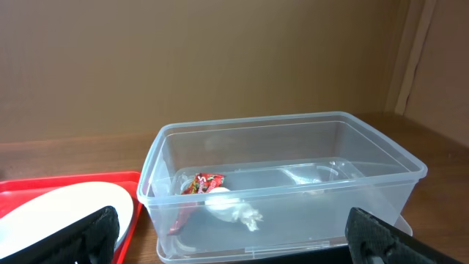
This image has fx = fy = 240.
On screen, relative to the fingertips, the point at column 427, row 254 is lower.
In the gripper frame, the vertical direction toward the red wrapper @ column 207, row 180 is down.
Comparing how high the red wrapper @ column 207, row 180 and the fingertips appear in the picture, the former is higher.
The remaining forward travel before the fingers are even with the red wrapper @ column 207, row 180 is 9.8 inches.
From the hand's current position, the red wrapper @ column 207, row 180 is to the left.
